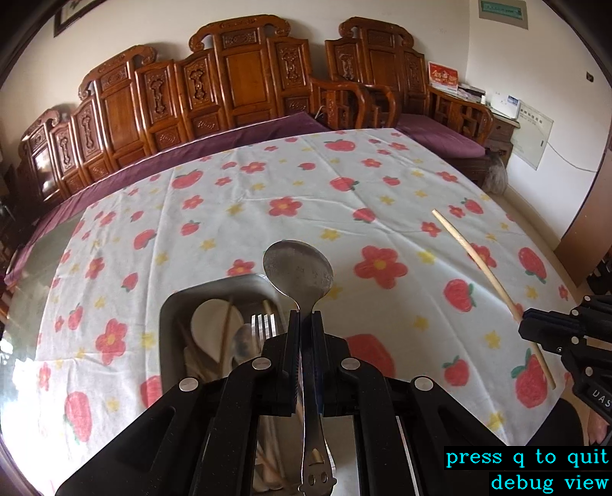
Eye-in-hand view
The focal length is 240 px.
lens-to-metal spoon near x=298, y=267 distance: 141 mm
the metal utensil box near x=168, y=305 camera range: 206 mm
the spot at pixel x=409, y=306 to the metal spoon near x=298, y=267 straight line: 175 mm
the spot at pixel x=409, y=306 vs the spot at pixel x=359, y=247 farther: The spot at pixel x=359, y=247
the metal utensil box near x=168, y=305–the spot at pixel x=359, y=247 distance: 247 mm
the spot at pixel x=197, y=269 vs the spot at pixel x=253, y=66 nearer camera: The spot at pixel x=197, y=269
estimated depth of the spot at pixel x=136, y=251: 331 mm
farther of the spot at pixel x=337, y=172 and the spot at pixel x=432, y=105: The spot at pixel x=432, y=105
